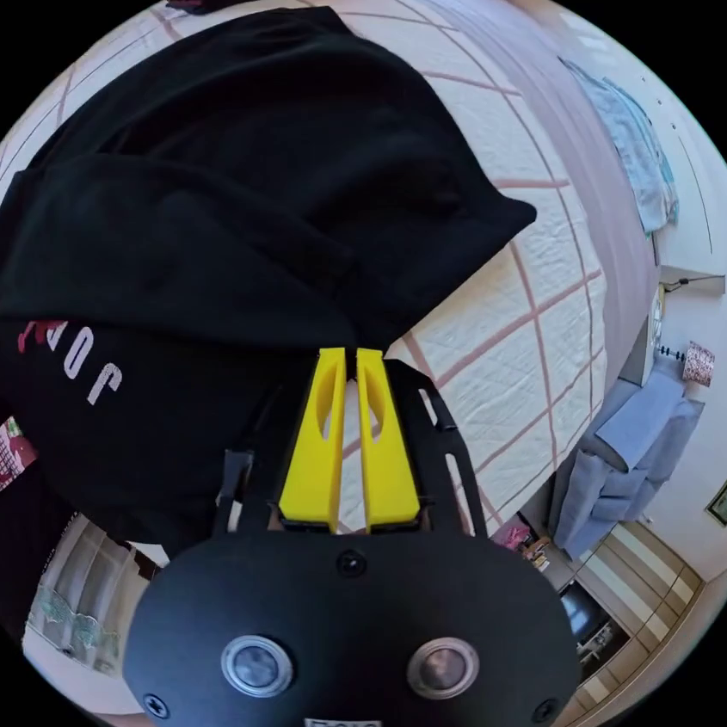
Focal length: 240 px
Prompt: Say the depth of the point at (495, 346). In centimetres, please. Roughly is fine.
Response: Approximately 26 cm

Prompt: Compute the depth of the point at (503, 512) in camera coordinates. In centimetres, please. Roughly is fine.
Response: Approximately 39 cm

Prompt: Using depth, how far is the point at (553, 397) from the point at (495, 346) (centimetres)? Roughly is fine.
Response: Approximately 20 cm

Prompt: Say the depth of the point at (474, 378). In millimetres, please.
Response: Approximately 265 mm

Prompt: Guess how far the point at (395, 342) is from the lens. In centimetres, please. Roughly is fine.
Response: Approximately 22 cm

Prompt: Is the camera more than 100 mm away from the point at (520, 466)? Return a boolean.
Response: True

